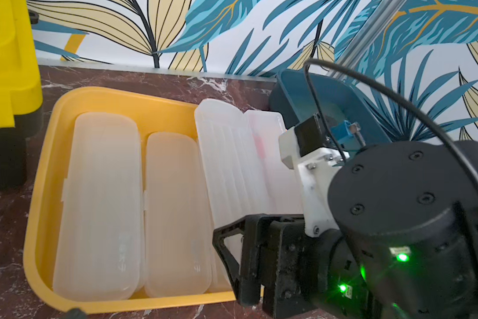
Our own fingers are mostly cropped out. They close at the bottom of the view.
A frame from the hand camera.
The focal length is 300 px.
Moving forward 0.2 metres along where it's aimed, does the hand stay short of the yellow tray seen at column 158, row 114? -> Yes
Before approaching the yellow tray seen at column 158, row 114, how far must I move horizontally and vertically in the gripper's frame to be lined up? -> Left: 10 centimetres, then down: 6 centimetres
